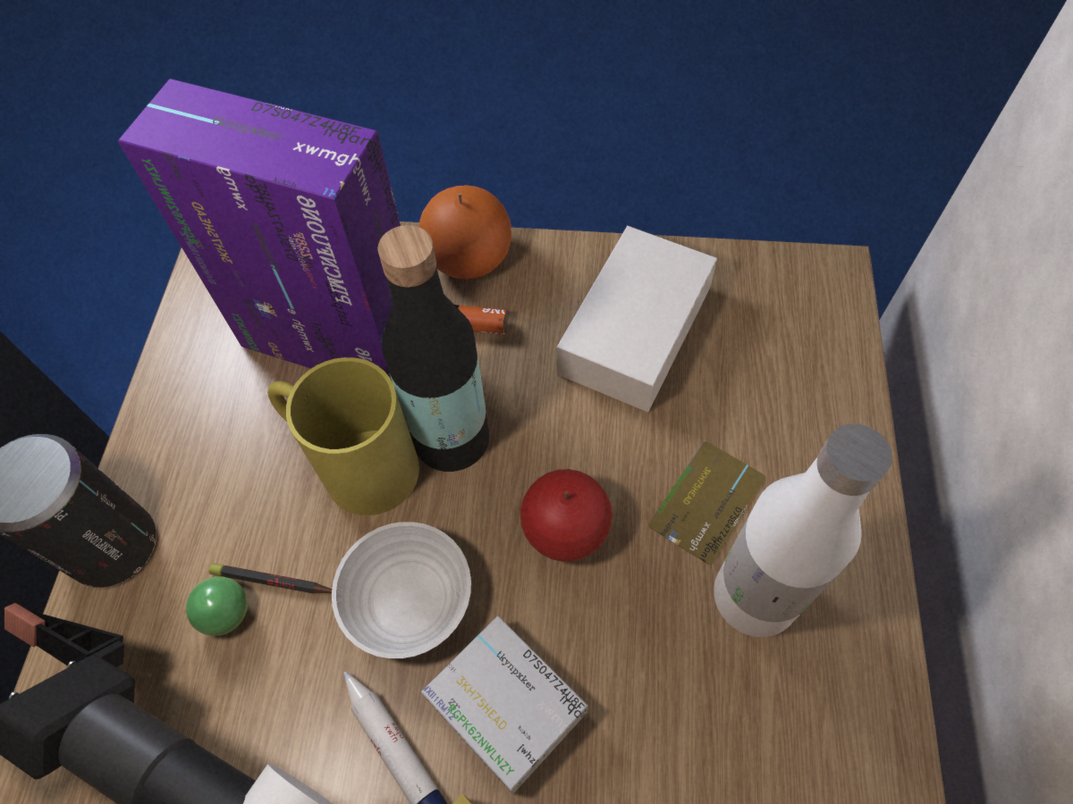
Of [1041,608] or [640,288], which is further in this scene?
[640,288]

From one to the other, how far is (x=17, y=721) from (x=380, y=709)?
20.4 centimetres

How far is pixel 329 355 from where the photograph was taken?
2.161 ft

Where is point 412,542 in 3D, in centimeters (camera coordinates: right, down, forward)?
(-8.9, 10.1, 59.9)

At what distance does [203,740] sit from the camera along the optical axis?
55.2cm

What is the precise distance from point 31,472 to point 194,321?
0.765 feet

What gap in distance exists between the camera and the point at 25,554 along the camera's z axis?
1104 millimetres

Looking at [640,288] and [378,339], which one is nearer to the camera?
[378,339]

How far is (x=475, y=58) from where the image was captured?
5.973 ft

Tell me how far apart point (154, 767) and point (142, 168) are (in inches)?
13.78

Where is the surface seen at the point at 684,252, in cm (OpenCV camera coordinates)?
(12.2, -12.4, 69.1)

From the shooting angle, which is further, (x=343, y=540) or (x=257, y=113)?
(x=343, y=540)

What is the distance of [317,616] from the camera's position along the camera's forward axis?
59.1 centimetres

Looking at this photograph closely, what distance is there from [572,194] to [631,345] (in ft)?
3.40

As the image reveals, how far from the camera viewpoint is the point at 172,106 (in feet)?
1.70

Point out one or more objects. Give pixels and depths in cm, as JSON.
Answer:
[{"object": "bowl", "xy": [401, 590], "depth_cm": 59.5}, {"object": "mug", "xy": [349, 419], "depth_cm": 63.5}]

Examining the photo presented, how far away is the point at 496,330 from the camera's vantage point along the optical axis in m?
0.69

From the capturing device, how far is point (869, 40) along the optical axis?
71.73 inches
